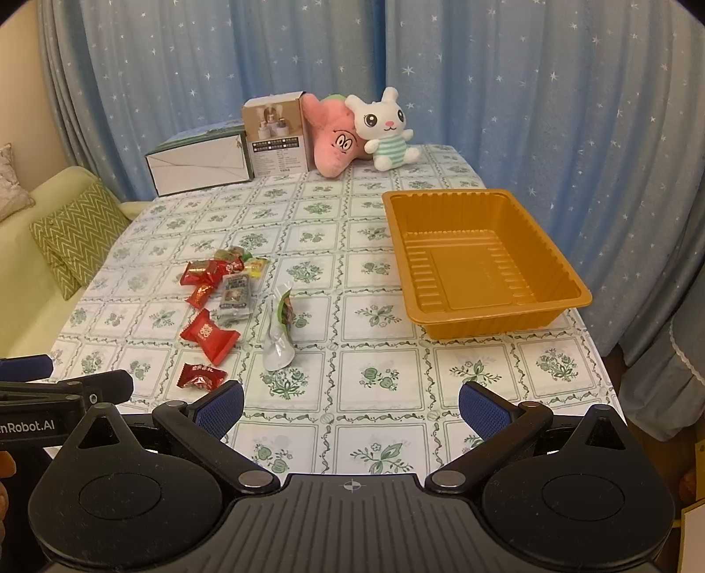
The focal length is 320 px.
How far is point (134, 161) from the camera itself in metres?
1.157

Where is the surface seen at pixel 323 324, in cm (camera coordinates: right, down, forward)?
(-3.3, 2.2, 39.4)

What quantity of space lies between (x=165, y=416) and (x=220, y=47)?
3.789 feet

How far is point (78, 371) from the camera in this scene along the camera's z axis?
14.02 inches

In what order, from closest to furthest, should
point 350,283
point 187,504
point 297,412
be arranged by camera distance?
point 187,504 < point 297,412 < point 350,283

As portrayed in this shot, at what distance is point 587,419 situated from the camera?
0.065 m

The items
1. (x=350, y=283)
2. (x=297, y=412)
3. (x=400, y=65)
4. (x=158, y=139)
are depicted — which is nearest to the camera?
(x=297, y=412)

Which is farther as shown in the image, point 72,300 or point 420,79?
point 72,300

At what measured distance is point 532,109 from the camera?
70.9 cm

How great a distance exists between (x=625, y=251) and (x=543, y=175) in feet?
1.438

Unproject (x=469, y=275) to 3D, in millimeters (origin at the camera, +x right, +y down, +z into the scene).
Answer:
(163, -42, 437)

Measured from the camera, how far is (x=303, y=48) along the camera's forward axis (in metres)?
0.749

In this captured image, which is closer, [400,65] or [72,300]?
[400,65]

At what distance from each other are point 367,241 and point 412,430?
0.307 metres

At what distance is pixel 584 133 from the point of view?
689 mm

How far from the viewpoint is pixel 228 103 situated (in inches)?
35.47

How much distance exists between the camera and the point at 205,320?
372 mm

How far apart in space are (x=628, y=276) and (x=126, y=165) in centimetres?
213.1

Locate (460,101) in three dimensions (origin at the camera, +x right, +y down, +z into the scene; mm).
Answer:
(309, -575, 766)

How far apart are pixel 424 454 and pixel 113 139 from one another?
1694mm

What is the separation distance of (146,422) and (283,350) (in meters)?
0.285

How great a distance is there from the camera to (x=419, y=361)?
1.136 ft

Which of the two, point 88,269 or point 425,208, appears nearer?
point 425,208
